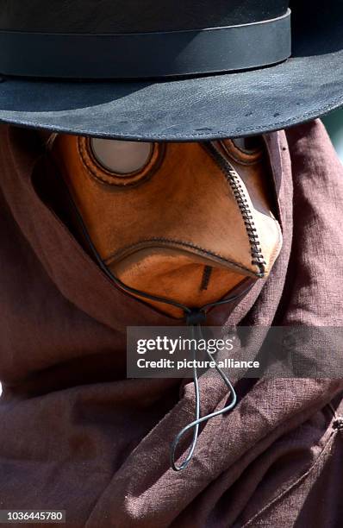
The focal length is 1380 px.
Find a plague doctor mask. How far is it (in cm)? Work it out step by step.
Position in the image: (174, 214)
Edge pixels: (60, 171), (279, 250)
Apparent size = √((279 − 60)² + (250 − 171)²) = 233 px
Actual size ≈ 18.1 cm
Distance from the camera = focal length × actual size / apparent size = 1380 × 18.1 / 233 = 107.2 cm
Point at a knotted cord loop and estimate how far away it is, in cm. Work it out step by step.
Position in the image: (198, 418)
Edge pixels: (184, 468), (200, 326)
Apparent size = √((200 − 184)² + (468 − 326)²) = 143 px
Actual size ≈ 11.3 cm
Distance from the camera = focal length × actual size / apparent size = 1380 × 11.3 / 143 = 109.0 cm
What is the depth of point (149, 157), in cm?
107.1
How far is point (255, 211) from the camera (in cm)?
104.3
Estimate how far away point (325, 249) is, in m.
1.191
